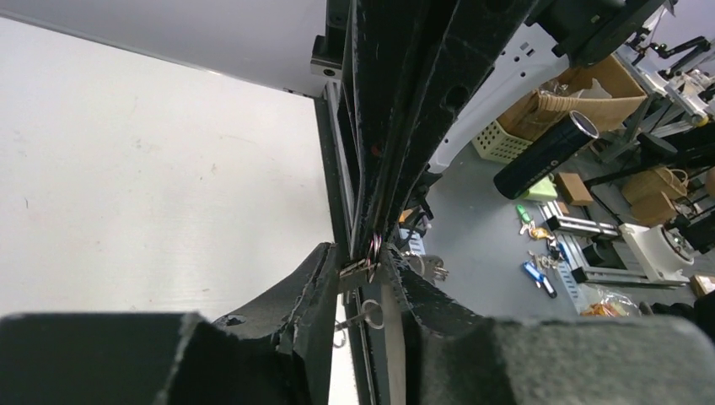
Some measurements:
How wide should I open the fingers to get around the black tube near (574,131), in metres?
0.063
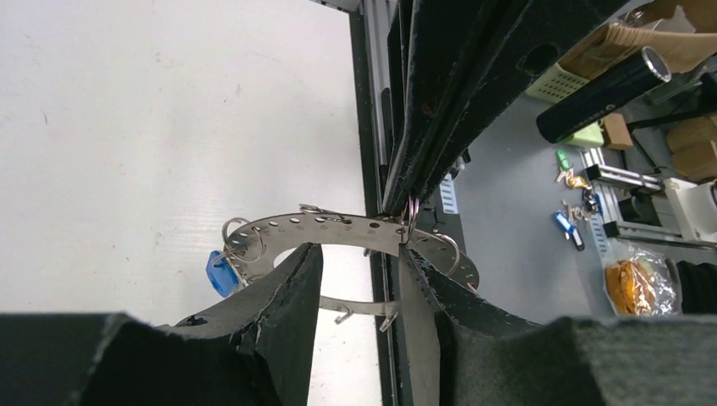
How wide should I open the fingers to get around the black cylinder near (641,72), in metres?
0.067
